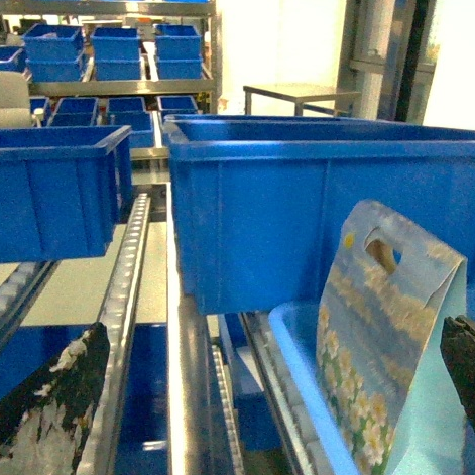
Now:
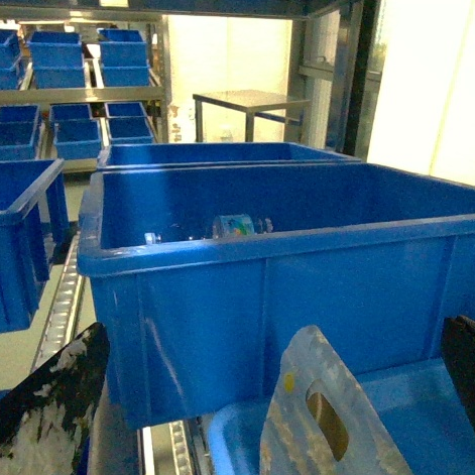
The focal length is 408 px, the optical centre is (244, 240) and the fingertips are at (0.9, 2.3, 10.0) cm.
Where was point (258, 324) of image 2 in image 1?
[317, 223]
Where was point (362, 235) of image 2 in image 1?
[415, 148]
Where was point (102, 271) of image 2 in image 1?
[190, 157]
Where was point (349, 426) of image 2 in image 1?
[403, 246]
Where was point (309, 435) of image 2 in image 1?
[366, 270]
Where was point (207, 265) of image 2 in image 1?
[277, 161]
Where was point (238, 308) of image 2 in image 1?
[301, 206]
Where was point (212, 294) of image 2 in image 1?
[280, 190]
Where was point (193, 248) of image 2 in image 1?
[265, 144]
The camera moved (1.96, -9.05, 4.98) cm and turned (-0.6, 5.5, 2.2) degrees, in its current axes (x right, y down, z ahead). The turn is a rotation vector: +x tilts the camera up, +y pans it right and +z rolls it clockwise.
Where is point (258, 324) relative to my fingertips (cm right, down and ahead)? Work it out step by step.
In image 1: (317, 223)
Lens distortion: small
With the camera's turn undone = (317, 223) rotated by (0.6, -5.5, -2.2) degrees = (276, 217)
Shift in y = 217 - 324 = -107 px
Pixels from centre = 217 - 240 = -23 px
Depth = (focal length × move down - pixels from centre × move ahead) / shift = (408 × (-9.05) - (-23) × 4.98) / (-107) = (-3692.4 - (-114.54)) / (-107) = -3577.86 / (-107) = 33.4 cm
Right of the camera = (x - centre x) × depth / focal length = (258 - 244) × 33.4 / 408 = 1.1 cm
Down from the camera = (y - centre y) × depth / focal length = (324 - 240) × 33.4 / 408 = 6.9 cm
From the fingertips = (right, down, depth) - fingertips = (1.1, 6.9, 33.4) - (0.9, 2.3, 10.0) = (0.2, 4.6, 23.4) cm
Between the fingers? no
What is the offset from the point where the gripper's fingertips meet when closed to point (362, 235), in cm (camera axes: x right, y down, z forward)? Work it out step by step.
In image 1: (415, 148)
Lens distortion: small
With the camera's turn undone = (415, 148) rotated by (0.6, -5.5, -2.2) degrees = (367, 141)
Shift in y = 141 - 235 = -94 px
Pixels from centre = 141 - 240 = -99 px
Depth = (focal length × move down - pixels from centre × move ahead) / shift = (408 × (-9.05) - (-99) × 4.98) / (-94) = (-3692.4 - (-493.02)) / (-94) = -3199.38 / (-94) = 34.0 cm
Right of the camera = (x - centre x) × depth / focal length = (362 - 244) × 34.0 / 408 = 9.8 cm
Down from the camera = (y - centre y) × depth / focal length = (235 - 240) × 34.0 / 408 = -0.4 cm
From the fingertips = (right, down, depth) - fingertips = (9.8, -0.4, 34.0) - (0.9, 2.3, 10.0) = (8.9, -2.7, 24.0) cm
Between the fingers? no
